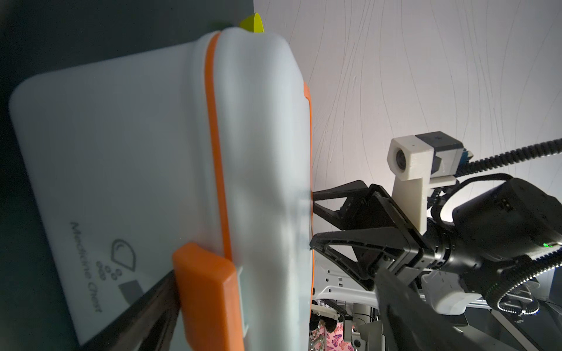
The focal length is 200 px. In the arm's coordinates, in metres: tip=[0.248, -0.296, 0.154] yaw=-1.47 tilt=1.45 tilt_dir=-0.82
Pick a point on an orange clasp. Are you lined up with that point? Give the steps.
Orange clasp: at (206, 291)
Going straight down, the gripper lands at: (124, 273)
Gap right in the picture ≈ -0.019 m, after correcting for the viewing angle (in raw pixels, the point is right of the landing spot)
Gap up in the picture ≈ 0.001 m
Picture right, in the arm's axes = (cos(yaw), sin(yaw)) = (cos(-1.47), sin(-1.47)) = (0.101, -0.995)
Picture up, in the arm's axes = (-sin(yaw), cos(yaw)) = (0.995, 0.101)
Move = gap right · picture right + gap up · picture up = -0.019 · (0.101, -0.995) + 0.001 · (0.995, 0.101) = (-0.001, 0.019) m
Goal = tip + move = (0.248, -0.296) + (-0.001, 0.019) = (0.247, -0.277) m
Distance to move = √((-0.001)² + 0.019²) = 0.019 m
Lined up (within 0.02 m)? 0.019 < 0.02, so yes
